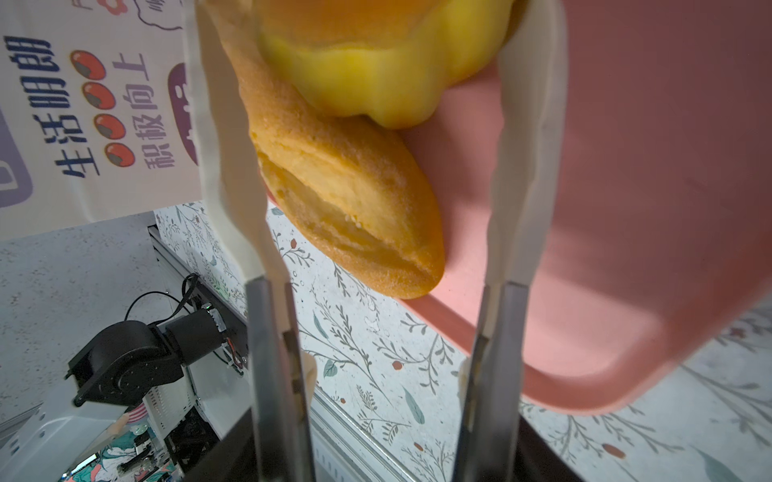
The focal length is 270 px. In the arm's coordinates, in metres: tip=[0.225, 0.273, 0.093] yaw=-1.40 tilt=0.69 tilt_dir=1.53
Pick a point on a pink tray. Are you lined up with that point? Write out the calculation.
Pink tray: pixel (655, 266)
Going straight down, the gripper lands at: (465, 294)
Gap right in the image ≈ 0.069 m
Gap up in the image ≈ 0.036 m
Image right, in the arm's axes = (cos(yaw), sin(yaw)) = (cos(-1.40), sin(-1.40)) = (0.170, -0.985)
Image up, in the arm's axes = (-sin(yaw), cos(yaw)) = (0.985, 0.170)
Move = gap right × image right + gap up × image up = 0.069 × (0.170, -0.985) + 0.036 × (0.985, 0.170) = (0.047, -0.062) m
New position = tip + move = (0.225, 0.273) + (0.047, -0.062) = (0.272, 0.211) m
Length of the move = √(0.047² + (-0.062)²) = 0.078 m
Lined up (within 0.02 m)? 0.078 ≥ 0.02, so no
